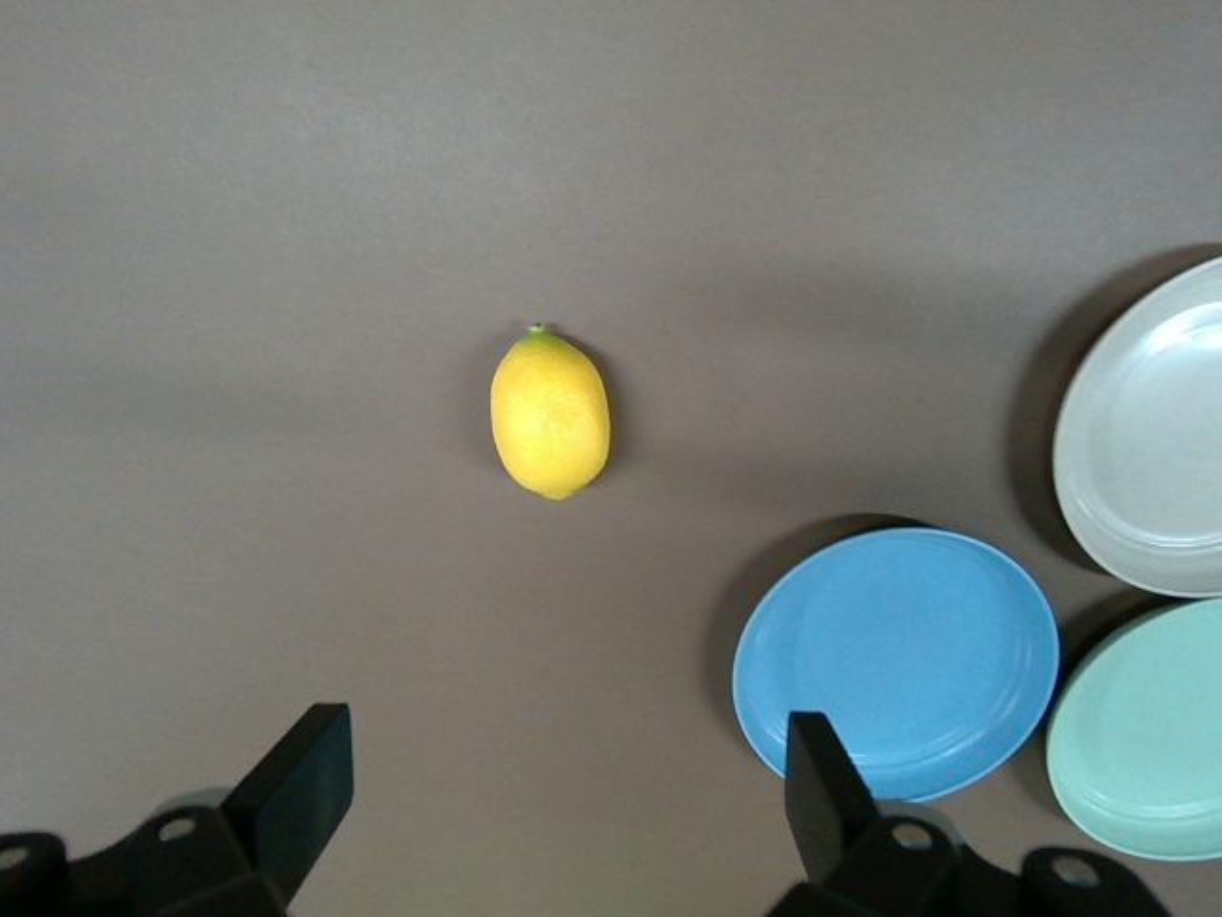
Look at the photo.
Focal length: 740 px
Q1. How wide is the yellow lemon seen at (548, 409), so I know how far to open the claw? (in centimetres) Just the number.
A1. 6.0

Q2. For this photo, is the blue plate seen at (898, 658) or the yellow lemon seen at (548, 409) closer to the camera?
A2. yellow lemon

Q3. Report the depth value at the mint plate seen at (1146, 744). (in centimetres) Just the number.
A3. 48.3

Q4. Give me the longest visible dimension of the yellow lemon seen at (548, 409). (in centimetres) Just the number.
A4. 8.7

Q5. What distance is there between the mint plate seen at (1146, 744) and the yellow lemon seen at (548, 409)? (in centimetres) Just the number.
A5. 45.1

